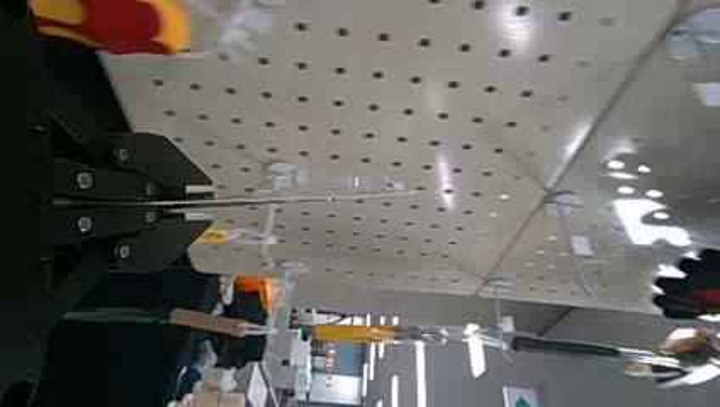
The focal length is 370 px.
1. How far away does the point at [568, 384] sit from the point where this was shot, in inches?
86.1 in
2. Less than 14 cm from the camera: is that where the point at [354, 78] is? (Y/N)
N
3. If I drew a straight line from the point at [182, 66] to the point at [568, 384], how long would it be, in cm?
261.9 cm
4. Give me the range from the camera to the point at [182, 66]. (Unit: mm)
282 mm
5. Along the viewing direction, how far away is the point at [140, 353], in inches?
44.6 in
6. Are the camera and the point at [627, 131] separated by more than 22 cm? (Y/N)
Y
